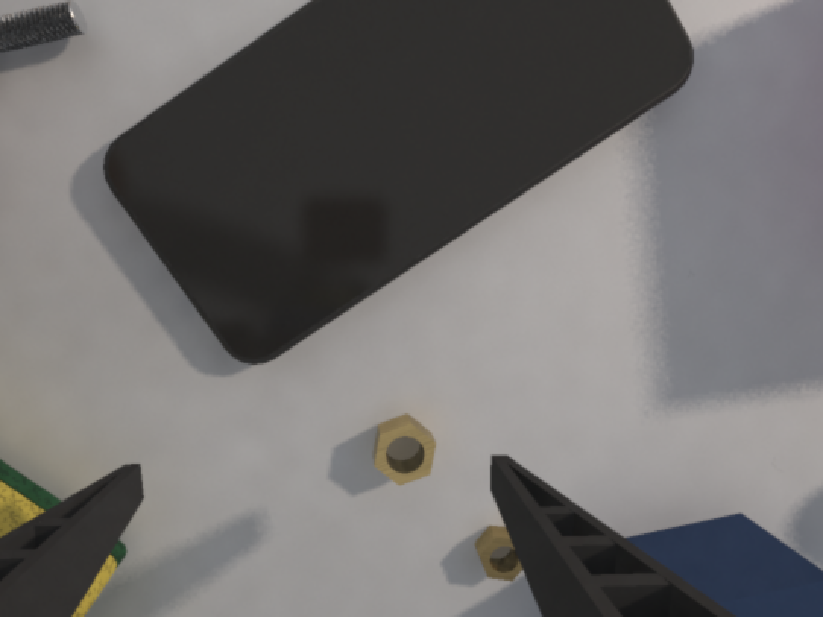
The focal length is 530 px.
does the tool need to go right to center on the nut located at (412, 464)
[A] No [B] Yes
[B] Yes
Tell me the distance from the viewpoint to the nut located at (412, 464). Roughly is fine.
6 in
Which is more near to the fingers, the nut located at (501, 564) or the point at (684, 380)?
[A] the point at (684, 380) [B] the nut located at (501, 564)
[B] the nut located at (501, 564)
